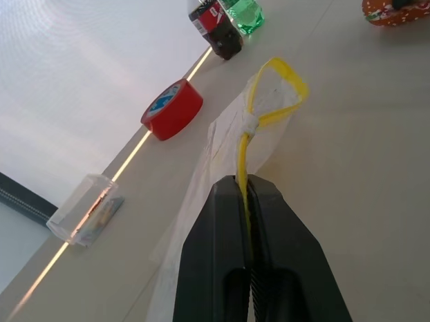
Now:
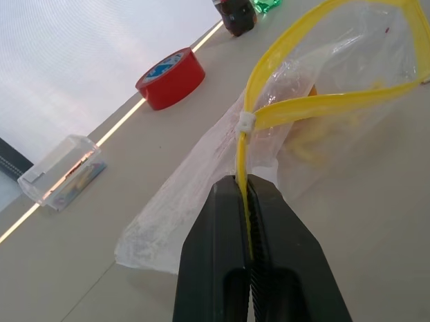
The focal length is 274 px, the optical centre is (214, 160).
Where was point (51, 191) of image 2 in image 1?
[77, 230]
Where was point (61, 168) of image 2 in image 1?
[83, 207]
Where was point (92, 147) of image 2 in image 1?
[108, 183]
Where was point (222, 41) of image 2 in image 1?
[214, 67]
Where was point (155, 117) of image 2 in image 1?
[161, 147]
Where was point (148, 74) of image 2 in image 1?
[150, 109]
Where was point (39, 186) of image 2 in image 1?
[66, 227]
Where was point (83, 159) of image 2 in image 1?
[102, 196]
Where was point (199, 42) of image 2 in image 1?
[191, 72]
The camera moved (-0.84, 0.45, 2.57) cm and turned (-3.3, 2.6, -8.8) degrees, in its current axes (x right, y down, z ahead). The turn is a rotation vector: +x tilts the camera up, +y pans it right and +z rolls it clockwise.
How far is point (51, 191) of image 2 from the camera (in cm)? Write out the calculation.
Same point in image 1: (77, 230)
Lens distortion: small
With the camera's turn undone = (77, 230) rotated by (3.3, -2.6, 8.8) degrees = (55, 192)
Parallax in x = 55 - 51 = 4 px, too small to triangulate
Depth by eye ~ 38.9 cm
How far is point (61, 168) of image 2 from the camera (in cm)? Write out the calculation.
Same point in image 1: (83, 207)
Lens distortion: small
With the camera's turn undone = (83, 207) rotated by (3.3, -2.6, 8.8) degrees = (64, 170)
Parallax in x = 64 - 61 = 3 px, too small to triangulate
Depth by eye ~ 41.2 cm
